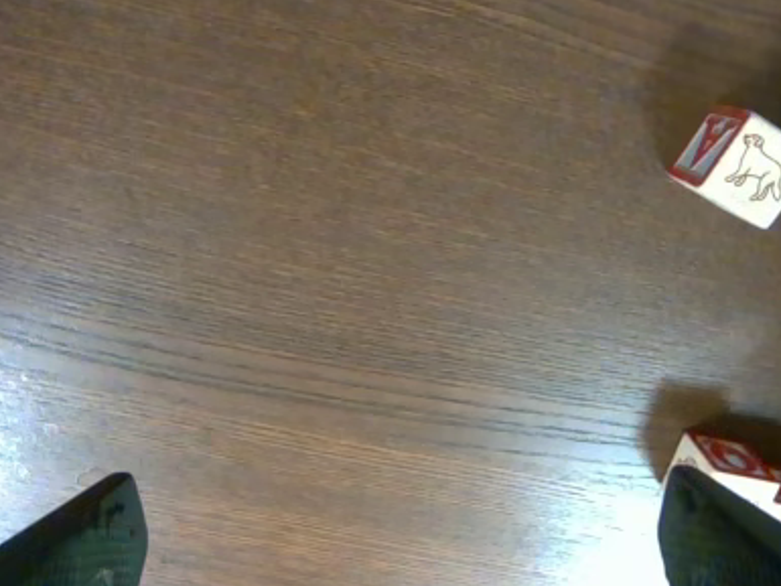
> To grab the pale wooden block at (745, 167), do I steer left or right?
Right
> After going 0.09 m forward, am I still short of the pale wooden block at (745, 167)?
Yes
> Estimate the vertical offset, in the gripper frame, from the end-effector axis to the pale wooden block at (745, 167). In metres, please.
0.007 m up
